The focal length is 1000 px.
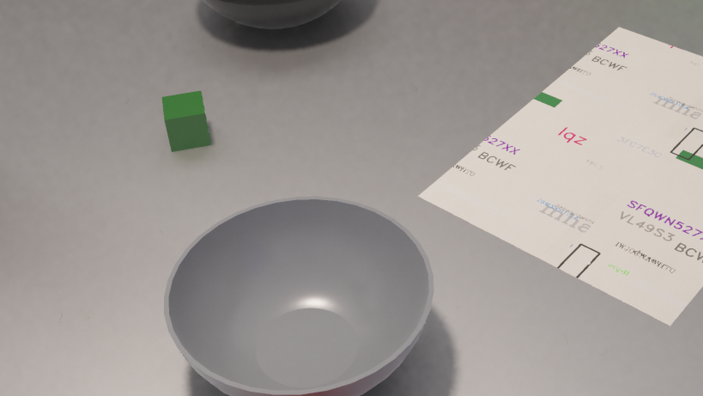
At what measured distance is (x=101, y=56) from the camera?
0.941 metres

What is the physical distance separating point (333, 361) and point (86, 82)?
408 mm

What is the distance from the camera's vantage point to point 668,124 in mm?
814

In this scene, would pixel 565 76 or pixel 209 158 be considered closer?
pixel 209 158

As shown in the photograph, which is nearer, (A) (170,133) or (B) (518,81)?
(A) (170,133)

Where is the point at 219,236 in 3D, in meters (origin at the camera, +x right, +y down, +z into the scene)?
(-0.088, 0.026, 0.667)

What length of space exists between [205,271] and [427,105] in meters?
0.281

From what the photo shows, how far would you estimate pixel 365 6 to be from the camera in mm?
981

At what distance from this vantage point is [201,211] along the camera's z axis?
768 millimetres

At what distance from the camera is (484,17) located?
3.125 feet

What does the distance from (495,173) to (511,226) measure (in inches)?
2.37

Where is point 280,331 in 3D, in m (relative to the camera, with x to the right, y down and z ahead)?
(-0.047, 0.088, 0.667)

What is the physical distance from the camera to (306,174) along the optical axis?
794 millimetres

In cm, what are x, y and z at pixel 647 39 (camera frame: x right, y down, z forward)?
(26.8, -14.4, 90.8)

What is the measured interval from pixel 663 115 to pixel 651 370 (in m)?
0.269

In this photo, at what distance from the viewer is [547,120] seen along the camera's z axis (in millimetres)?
827

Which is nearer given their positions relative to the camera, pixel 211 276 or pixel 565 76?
pixel 211 276

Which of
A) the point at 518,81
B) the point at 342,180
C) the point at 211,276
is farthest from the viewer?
the point at 518,81

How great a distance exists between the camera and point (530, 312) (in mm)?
672

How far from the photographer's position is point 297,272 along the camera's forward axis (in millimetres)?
691

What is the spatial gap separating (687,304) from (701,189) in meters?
0.121

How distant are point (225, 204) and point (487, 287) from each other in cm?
21.5

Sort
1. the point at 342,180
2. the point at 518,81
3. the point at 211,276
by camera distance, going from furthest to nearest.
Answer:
1. the point at 518,81
2. the point at 342,180
3. the point at 211,276
